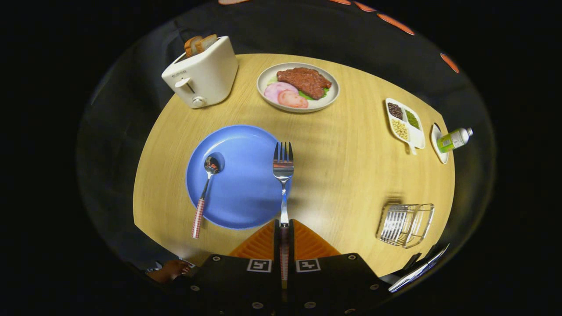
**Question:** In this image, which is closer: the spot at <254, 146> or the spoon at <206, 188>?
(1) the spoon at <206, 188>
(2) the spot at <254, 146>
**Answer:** (1) the spoon at <206, 188>

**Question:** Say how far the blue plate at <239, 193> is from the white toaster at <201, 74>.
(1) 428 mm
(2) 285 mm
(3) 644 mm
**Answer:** (2) 285 mm

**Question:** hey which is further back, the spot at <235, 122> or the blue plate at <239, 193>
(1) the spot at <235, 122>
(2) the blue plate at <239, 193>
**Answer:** (1) the spot at <235, 122>

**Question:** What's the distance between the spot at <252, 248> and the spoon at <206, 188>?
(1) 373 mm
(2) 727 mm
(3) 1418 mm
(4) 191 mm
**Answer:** (4) 191 mm

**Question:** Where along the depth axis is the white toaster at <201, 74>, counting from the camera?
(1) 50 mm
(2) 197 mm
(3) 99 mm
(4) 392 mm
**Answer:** (2) 197 mm

